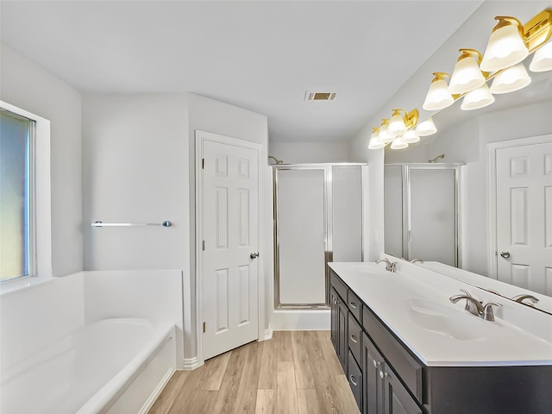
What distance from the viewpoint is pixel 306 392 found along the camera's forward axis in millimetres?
2072

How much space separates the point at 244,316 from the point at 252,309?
11 cm

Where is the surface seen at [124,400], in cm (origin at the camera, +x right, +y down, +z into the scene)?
(-86, 110, 158)

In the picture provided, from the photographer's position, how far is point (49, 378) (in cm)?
179

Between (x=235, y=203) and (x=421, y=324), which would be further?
(x=235, y=203)

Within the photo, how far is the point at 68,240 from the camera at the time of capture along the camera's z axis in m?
2.26

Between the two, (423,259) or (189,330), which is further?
(189,330)

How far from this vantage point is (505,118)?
1234 mm

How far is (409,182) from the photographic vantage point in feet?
6.88

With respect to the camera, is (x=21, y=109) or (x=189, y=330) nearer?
(x=21, y=109)

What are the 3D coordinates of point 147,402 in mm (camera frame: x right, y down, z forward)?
(-869, 1316, 1878)

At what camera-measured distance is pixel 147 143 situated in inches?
94.7

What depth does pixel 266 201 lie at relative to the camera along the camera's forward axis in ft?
9.98

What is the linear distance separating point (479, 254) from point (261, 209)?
6.33ft

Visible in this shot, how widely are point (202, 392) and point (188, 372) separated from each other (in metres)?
0.32

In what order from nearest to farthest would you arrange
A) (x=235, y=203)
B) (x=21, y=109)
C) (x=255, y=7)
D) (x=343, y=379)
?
(x=255, y=7) < (x=21, y=109) < (x=343, y=379) < (x=235, y=203)

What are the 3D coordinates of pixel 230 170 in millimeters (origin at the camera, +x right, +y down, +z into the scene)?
(-438, -354, 2695)

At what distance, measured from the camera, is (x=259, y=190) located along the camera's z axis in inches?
115

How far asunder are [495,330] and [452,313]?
23 cm

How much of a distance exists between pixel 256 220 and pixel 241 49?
5.27 ft

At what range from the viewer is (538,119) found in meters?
1.10

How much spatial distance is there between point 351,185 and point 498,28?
7.34ft

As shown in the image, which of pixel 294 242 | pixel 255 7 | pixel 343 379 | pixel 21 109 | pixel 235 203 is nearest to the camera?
pixel 255 7
